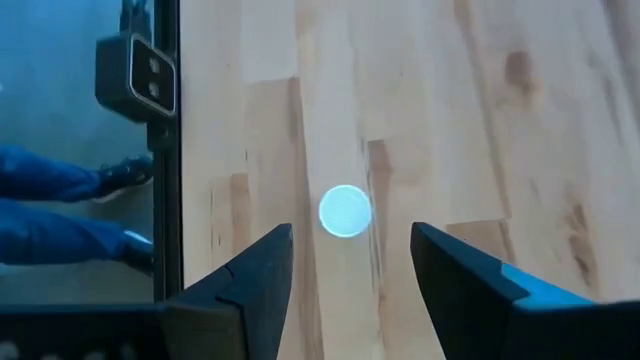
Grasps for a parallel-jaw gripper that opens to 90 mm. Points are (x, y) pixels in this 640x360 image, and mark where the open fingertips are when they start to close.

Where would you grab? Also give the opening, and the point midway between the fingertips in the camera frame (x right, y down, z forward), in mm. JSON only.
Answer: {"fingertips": [[314, 238], [381, 192]], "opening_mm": 47, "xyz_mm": [13, 20, 190]}

